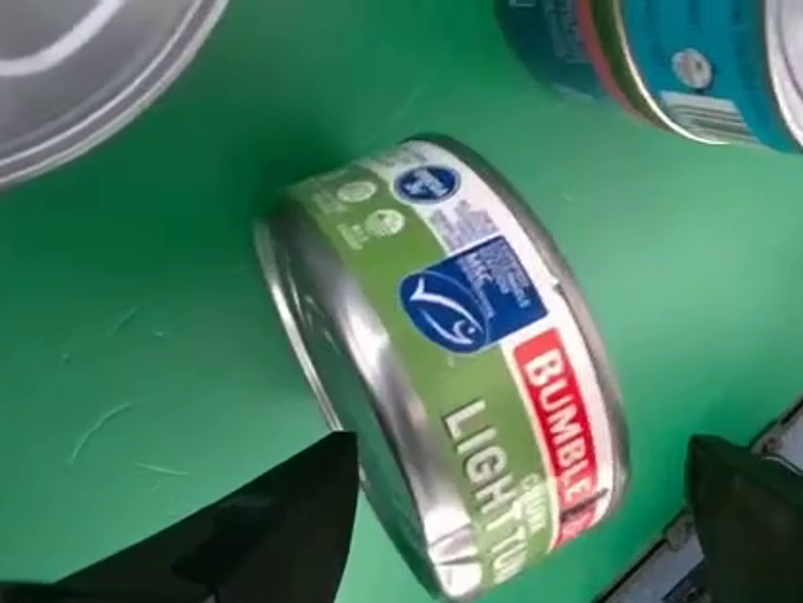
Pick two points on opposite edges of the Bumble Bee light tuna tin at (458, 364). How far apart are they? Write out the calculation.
Physical span ≈ 7.1 cm
Endpoints: (357, 162), (552, 552)
Span in pixels = √((552 − 357)² + (552 − 162)²) = 436 px
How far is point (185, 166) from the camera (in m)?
0.129
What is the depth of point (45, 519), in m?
0.148
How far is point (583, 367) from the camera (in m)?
0.092
